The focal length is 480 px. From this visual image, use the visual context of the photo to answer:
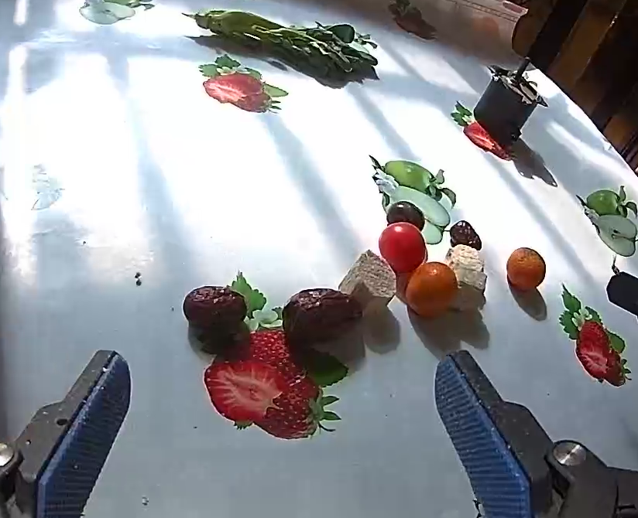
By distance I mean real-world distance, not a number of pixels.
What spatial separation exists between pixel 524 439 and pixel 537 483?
1.2 centimetres

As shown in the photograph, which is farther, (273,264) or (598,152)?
(598,152)

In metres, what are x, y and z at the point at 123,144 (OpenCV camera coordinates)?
(-0.131, -0.076, 0.293)

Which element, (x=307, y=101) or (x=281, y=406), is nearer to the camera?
(x=281, y=406)

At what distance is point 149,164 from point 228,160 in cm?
5.5

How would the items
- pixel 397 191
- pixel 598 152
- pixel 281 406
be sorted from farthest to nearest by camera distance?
pixel 598 152 > pixel 397 191 > pixel 281 406

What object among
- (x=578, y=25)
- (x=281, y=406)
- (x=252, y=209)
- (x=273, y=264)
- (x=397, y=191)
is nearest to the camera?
(x=281, y=406)

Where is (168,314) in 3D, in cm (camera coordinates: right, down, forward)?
(-7.6, 2.9, 23.1)

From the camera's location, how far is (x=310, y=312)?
0.234m

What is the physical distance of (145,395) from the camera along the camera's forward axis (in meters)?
0.202

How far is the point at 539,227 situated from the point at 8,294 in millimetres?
405

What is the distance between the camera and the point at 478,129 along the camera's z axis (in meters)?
0.478

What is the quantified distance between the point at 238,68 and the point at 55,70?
163 mm

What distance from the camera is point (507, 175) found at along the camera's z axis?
43.5 cm

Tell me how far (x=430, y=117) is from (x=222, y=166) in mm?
243

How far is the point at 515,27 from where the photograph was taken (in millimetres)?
662

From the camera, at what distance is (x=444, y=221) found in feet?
1.156

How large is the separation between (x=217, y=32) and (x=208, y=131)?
16.2cm

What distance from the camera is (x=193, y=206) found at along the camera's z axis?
28.0cm

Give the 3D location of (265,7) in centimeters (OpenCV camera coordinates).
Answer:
(-6.0, -29.8, 50.6)

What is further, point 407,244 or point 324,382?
point 407,244

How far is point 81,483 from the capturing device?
0.080 meters

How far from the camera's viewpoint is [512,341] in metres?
0.300
